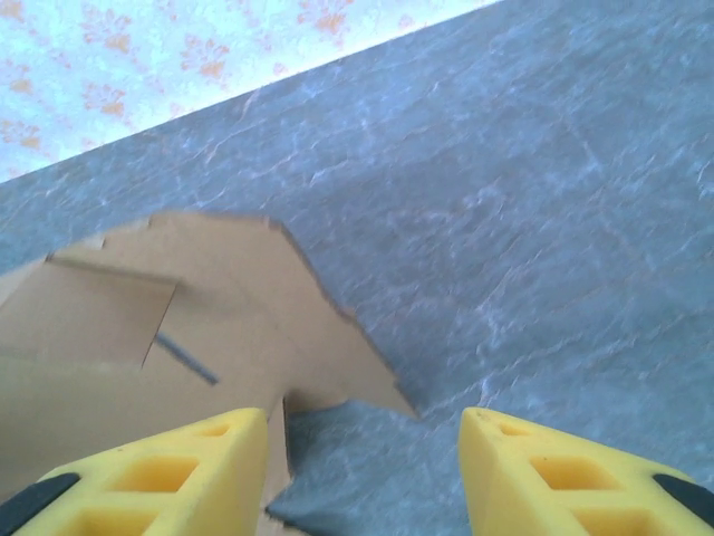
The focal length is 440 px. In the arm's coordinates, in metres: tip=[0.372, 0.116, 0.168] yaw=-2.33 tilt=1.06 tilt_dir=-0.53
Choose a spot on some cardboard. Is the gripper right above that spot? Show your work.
Cardboard: pixel (227, 289)
Spot straight below the gripper: (479, 488)
Error right in the picture ≈ -0.078 m
Error up in the picture ≈ 0.069 m
Picture right, in the arm's axes = (cos(yaw), sin(yaw)) = (cos(-2.33), sin(-2.33)) = (-0.688, -0.725)
Picture up, in the arm's axes = (-sin(yaw), cos(yaw)) = (0.725, -0.688)
Move = error right * picture right + error up * picture up = -0.078 * (-0.688, -0.725) + 0.069 * (0.725, -0.688) = (0.104, 0.009) m
Goal = tip + move = (0.372, 0.116) + (0.104, 0.009) = (0.476, 0.125) m
Distance to move = sqrt(0.104^2 + 0.009^2) = 0.104 m
Lined up (within 0.02 m)? 0.104 >= 0.02, so no
